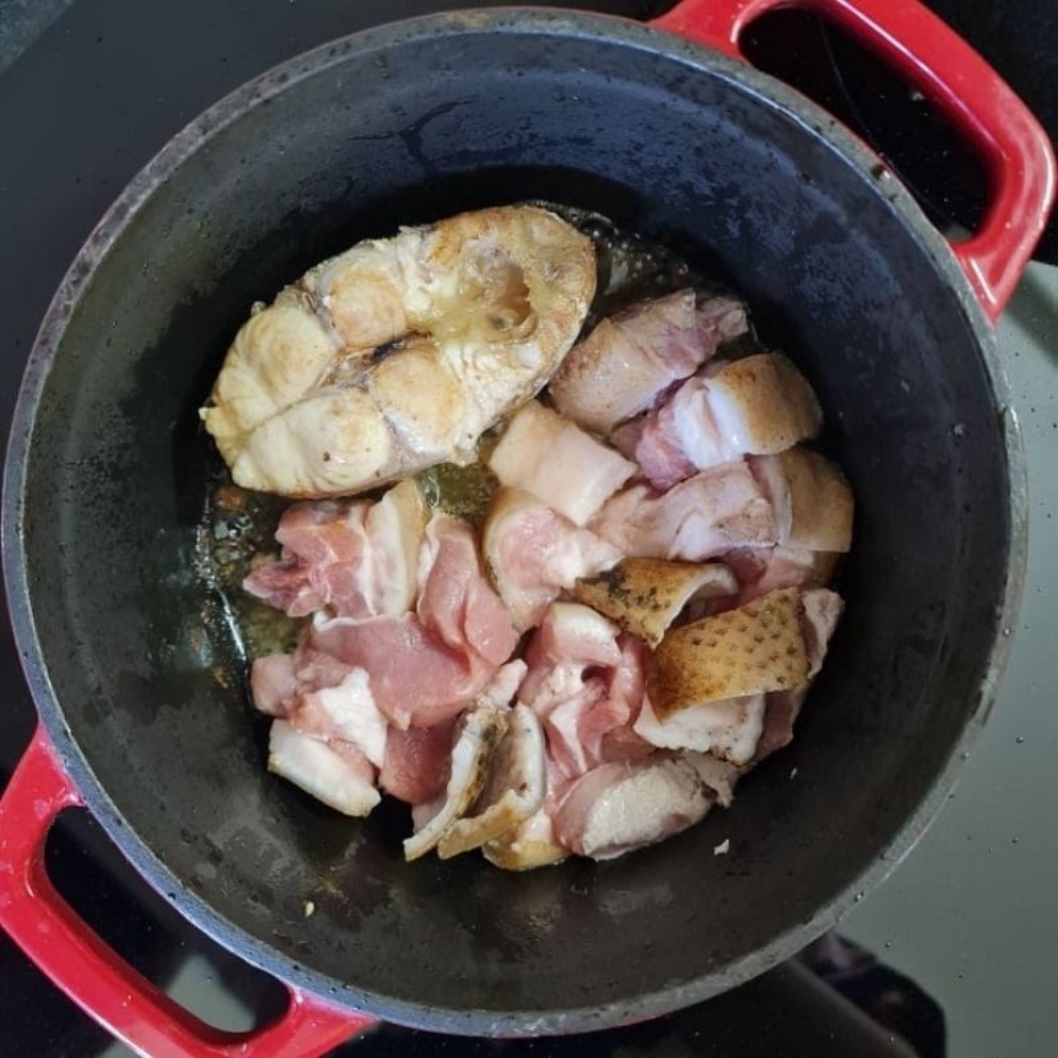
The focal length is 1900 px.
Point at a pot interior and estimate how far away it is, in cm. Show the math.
Location: (799, 300)
Opposite edges: (418, 1022), (601, 23)
Apparent span = sqrt((601 - 418)^2 + (1022 - 23)^2) = 1016 px
Physical span: about 24.0 cm
Distance = focal length * physical span / apparent span = 1900 * 24.0 / 1016 = 44.9 cm
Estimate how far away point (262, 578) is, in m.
0.480
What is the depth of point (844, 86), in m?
0.476
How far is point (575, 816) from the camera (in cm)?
47.1
